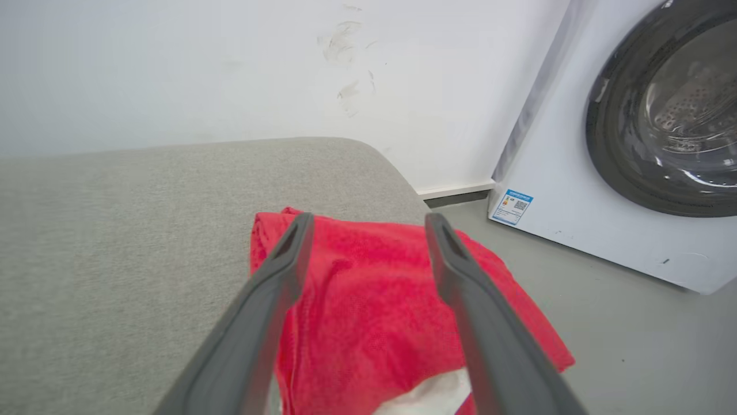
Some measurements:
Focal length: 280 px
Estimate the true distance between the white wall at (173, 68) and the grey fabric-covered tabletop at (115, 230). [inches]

13.3

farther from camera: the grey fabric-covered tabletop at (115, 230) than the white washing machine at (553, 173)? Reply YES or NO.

NO

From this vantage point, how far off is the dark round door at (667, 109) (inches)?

21.0

